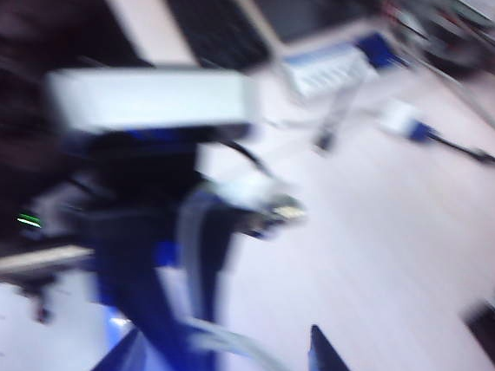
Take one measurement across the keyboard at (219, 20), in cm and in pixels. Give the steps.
Real span ≈ 12.9 cm
Endpoints: (186, 38), (240, 9)
Span in pixels = √((240 − 186)² + (38 − 9)²) = 61 px
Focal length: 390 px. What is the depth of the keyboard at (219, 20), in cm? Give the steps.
Distance from the camera = focal length × real span / span in pixels = 390 × 12.9 / 61 = 82.5 cm
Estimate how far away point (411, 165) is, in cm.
59.3
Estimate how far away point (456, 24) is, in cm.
69.7
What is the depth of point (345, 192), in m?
0.583
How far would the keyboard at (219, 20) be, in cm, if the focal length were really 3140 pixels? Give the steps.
Distance from the camera = focal length × real span / span in pixels = 3140 × 12.9 / 61 = 664.0 cm
